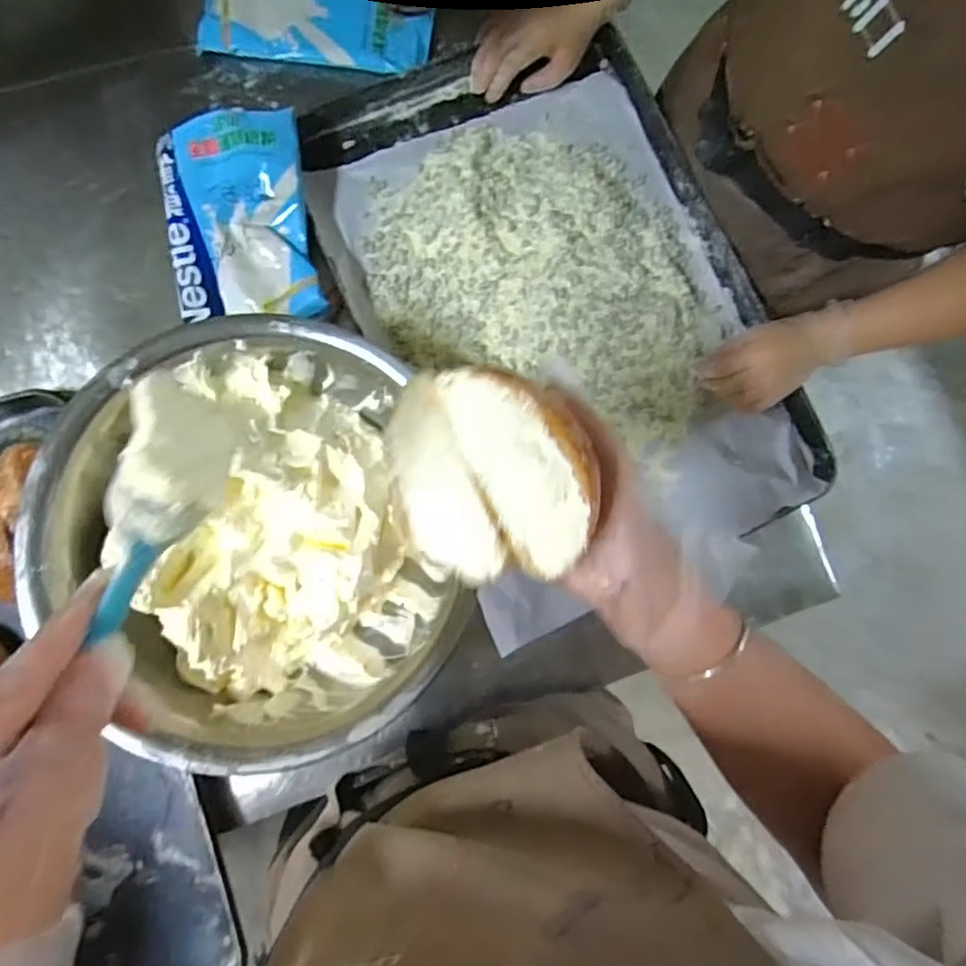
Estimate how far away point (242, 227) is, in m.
0.569
